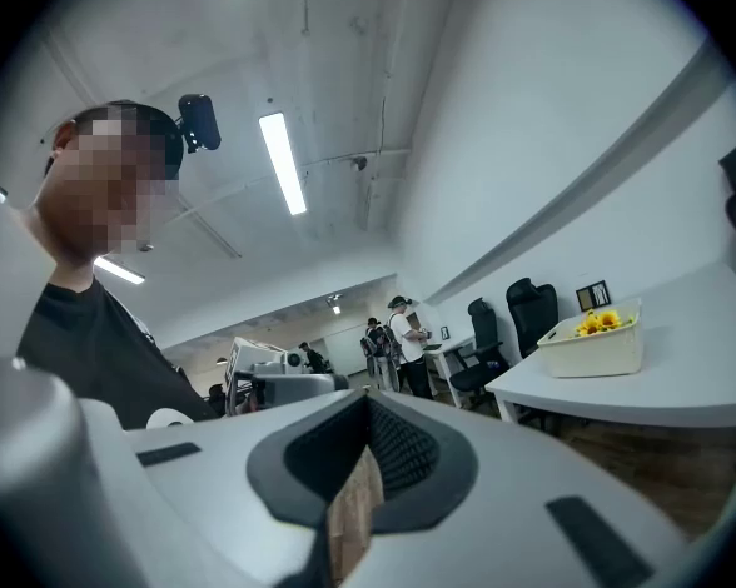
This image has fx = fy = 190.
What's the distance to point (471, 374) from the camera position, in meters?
1.619 meters
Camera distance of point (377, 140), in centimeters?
168.6 centimeters
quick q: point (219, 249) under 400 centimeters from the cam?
yes
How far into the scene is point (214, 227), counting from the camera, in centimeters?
219.7 centimeters
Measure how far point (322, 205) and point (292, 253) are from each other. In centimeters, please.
100.7 centimeters
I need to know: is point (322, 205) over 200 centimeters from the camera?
yes
